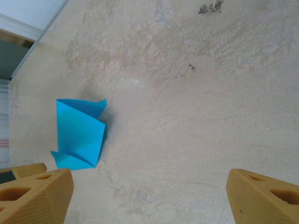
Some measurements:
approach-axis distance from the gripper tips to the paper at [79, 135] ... 19.5 cm
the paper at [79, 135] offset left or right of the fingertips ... Left: 12.2 cm
